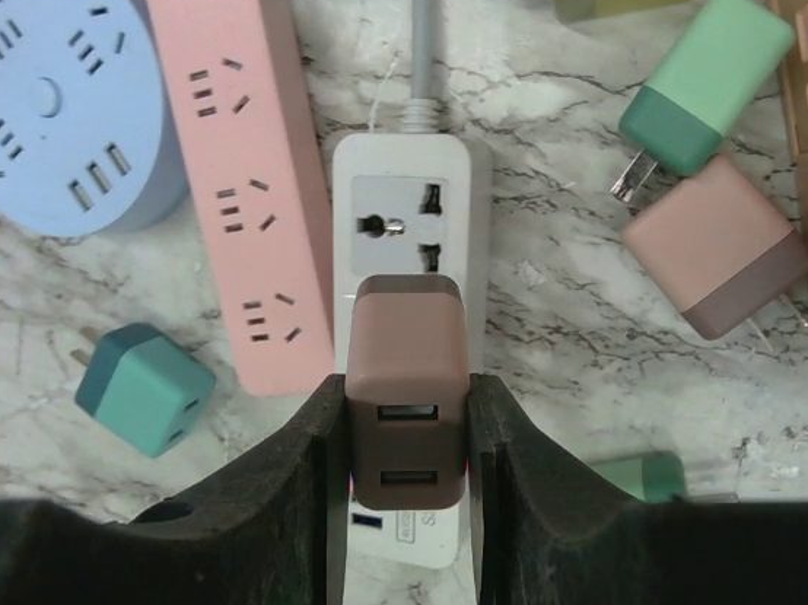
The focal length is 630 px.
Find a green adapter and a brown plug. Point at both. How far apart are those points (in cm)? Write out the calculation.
Green adapter: pixel (145, 388), depth ≈ 26.1 cm
Brown plug: pixel (406, 378), depth ≈ 12.9 cm
Gap across the image ≈ 11.8 cm
Depth gap = 26.1 - 12.9 = 13.2 cm
Straight-line distance = sqrt(gap across the image^2 + depth gap^2) = sqrt(11.8^2 + 13.2^2) = 17.7 cm
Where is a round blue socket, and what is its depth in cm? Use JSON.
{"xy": [50, 79], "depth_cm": 23.8}
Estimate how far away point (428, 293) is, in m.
0.152
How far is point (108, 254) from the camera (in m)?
0.284
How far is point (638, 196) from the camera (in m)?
0.219
